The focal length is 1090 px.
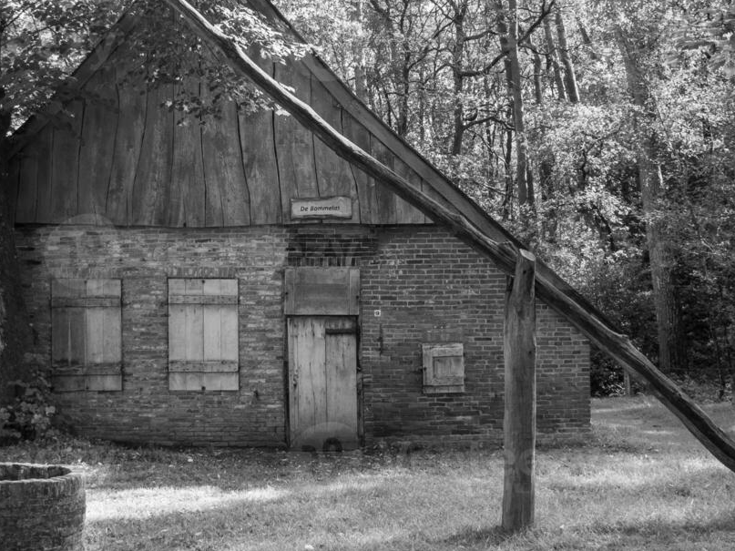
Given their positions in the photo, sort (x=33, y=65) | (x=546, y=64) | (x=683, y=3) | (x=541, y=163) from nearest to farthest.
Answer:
(x=33, y=65) < (x=683, y=3) < (x=541, y=163) < (x=546, y=64)

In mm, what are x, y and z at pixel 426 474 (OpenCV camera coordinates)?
(662, 2244, 12297)

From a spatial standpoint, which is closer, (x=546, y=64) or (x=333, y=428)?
(x=333, y=428)

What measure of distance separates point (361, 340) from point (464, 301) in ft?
4.85

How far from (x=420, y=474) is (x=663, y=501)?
333cm

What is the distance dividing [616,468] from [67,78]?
8.34m

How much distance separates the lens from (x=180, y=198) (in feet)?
48.1

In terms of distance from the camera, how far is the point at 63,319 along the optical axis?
47.9 ft

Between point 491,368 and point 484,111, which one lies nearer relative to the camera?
point 491,368

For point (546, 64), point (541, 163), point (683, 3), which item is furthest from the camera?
point (546, 64)

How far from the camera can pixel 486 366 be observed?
14805mm

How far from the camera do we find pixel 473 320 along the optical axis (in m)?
14.8

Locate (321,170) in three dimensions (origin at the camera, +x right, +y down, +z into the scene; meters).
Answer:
(-0.62, -1.42, 14.81)

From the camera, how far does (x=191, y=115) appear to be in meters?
14.8

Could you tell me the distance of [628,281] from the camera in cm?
2639

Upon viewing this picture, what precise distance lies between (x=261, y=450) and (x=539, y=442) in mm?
3718

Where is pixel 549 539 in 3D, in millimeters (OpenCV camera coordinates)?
(1318, 1917, 7974)

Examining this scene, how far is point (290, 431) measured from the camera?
14.7 m

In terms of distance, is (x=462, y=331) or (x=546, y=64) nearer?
(x=462, y=331)

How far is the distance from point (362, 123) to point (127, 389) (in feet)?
15.8

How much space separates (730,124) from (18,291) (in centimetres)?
1226

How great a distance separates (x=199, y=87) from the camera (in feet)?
48.4

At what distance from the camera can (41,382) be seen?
1405 cm
